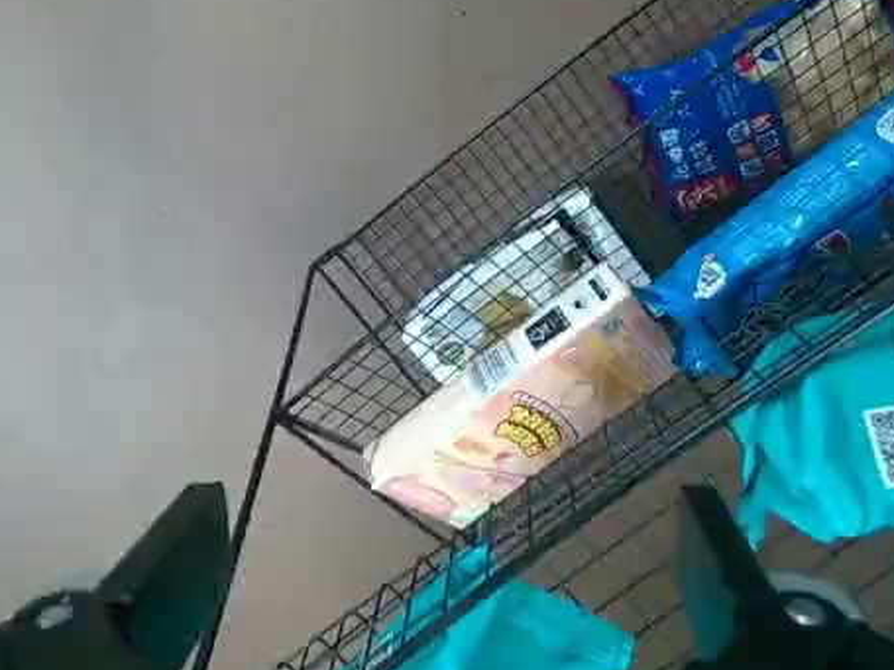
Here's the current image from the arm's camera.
How far ahead of the fingertips is the blue snack bag located at (729, 272), measured along the gripper's pointing direction in m? Tell me briefly.
About 0.187m, forward only.
how do i move the hand so it points straight at the blue snack bag located at (729, 272), left/right and up/down
Give it in m. Answer in a sentence.
Slide 0.111m to the right and 0.012m up.
